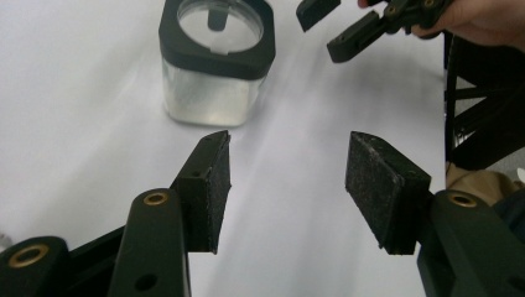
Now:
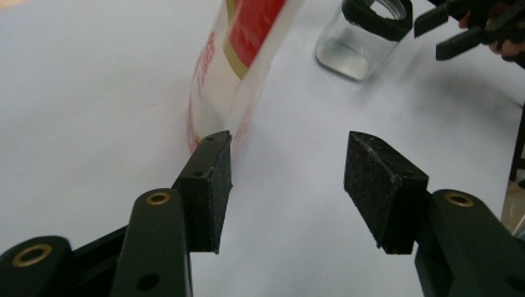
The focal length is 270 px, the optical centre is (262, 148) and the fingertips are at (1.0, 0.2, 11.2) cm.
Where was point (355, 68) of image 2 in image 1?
[228, 111]
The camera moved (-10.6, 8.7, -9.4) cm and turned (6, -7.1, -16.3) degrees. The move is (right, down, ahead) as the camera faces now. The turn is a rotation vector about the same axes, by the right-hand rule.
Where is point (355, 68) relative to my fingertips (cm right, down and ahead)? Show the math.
Same point in image 1: (228, 111)
Lens distortion: small
With the camera's turn undone = (228, 111) rotated by (-6, 7.1, 16.3) degrees = (269, 136)
Shift in x = 269 - 355 = -86 px
Pixels from centre = 269 - 262 = 7 px
Depth = (focal length * move right - pixels from centre * move ahead) / shift = (270 * (-10.6) - 7 * (-9.4)) / (-86) = (-2862 - (-65.8)) / (-86) = -2796.2 / (-86) = 32.5 cm
Right of the camera ≈ 11.3 cm
Down from the camera ≈ -9.7 cm
Offset = (right, down, depth) - fingertips = (11.3, -9.7, 32.5) - (1.0, 0.2, 11.2) = (10.3, -9.9, 21.3) cm
Between the fingers? no
